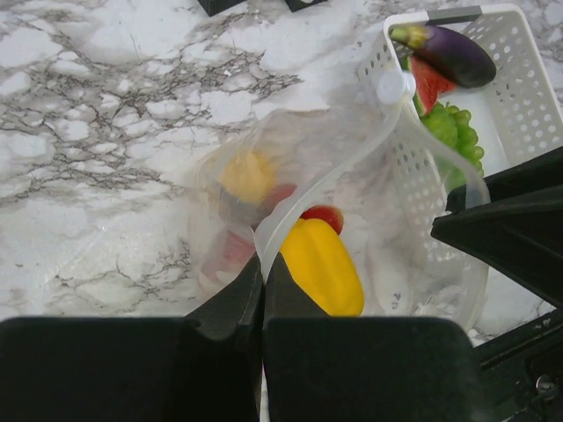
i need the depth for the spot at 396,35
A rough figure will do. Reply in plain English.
Close to 36 centimetres.

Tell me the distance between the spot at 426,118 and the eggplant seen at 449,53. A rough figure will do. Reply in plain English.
Looks like 9 centimetres.

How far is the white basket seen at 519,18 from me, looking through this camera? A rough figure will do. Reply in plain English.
Roughly 42 centimetres from the viewpoint.

